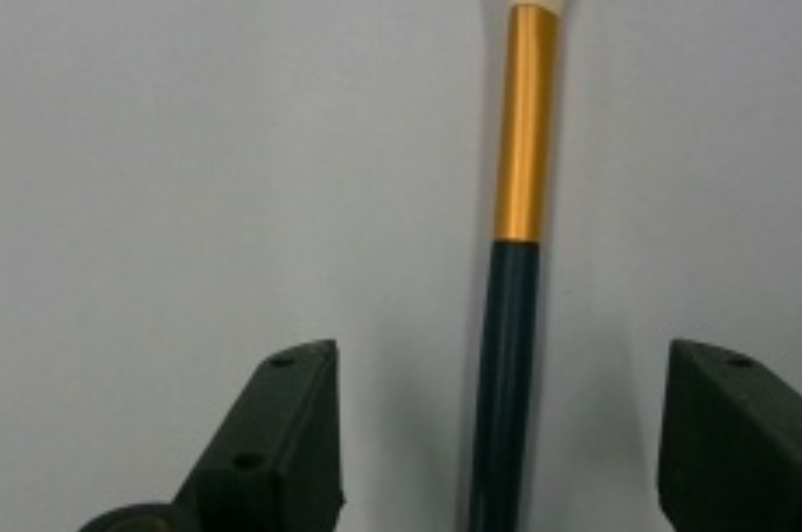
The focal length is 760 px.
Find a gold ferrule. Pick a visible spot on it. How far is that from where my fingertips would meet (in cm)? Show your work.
Where the fingertips would meet: at (505, 397), depth ≈ 11.4 cm
Gold ferrule: at (530, 22), depth ≈ 11.8 cm
Ahead = object depth - fingertip depth = 11.8 - 11.4 = 0.4 cm
Right of the fingertips ≈ 0.4 cm
Down from the fingertips ≈ -5.8 cm
Distance = √(ahead² + right² + down²) = √(0.4² + 0.4² + (-5.8)²) = 5.8 cm
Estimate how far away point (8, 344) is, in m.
0.132
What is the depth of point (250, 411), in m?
0.077
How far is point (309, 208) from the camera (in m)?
0.126
